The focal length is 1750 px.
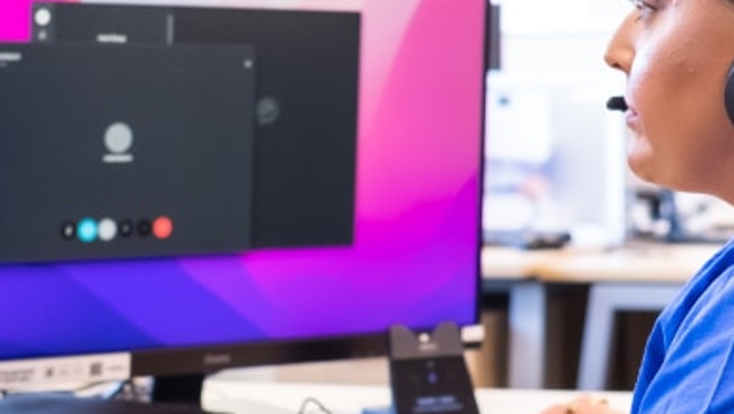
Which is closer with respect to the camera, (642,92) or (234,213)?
(642,92)

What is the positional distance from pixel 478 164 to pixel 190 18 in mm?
380

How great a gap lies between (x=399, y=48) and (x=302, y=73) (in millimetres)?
120

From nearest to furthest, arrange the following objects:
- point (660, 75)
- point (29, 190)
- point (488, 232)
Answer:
1. point (660, 75)
2. point (29, 190)
3. point (488, 232)

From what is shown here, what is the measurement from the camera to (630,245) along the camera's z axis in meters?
4.35

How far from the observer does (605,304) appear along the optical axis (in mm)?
3819

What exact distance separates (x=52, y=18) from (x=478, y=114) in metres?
0.50

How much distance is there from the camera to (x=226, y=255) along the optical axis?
1.74 metres

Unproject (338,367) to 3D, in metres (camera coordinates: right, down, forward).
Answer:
(-0.05, 0.28, 3.05)

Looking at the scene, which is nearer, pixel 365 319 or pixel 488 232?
pixel 365 319

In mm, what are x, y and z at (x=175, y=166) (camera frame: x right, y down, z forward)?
(-186, -40, 1685)

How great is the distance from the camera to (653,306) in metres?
3.82

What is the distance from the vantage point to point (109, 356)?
168 cm

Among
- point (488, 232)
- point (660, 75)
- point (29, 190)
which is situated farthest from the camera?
point (488, 232)

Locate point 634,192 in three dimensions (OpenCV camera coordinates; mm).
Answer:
(676, -35, 4492)

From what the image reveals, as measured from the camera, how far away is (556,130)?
171 inches

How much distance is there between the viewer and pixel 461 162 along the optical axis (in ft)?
6.19

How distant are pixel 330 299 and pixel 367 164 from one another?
14cm

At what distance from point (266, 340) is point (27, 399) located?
25cm

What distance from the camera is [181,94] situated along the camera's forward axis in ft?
5.53

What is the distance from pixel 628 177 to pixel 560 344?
17.3 inches

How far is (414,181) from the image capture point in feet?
6.07
